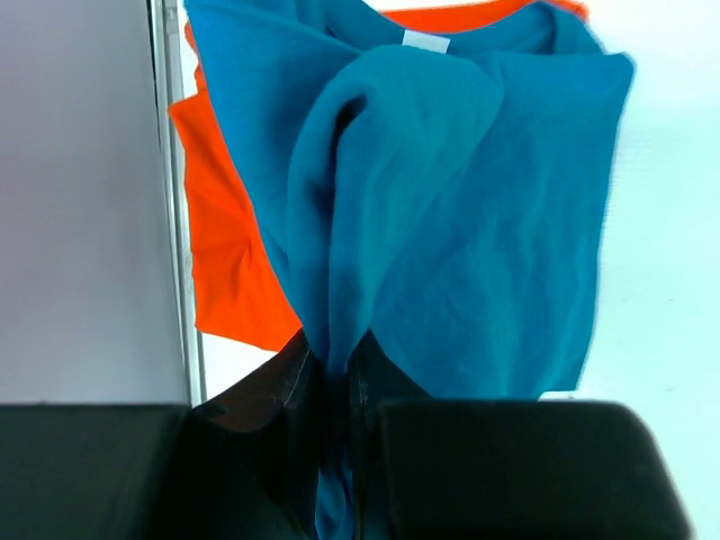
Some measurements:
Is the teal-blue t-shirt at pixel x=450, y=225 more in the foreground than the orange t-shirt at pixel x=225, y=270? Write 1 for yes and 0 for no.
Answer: 1
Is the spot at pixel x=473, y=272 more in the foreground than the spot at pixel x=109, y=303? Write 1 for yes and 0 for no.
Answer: 1
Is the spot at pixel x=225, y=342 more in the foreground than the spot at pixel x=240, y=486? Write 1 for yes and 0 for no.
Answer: 0
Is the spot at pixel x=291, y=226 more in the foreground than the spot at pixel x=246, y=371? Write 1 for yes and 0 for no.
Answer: 1
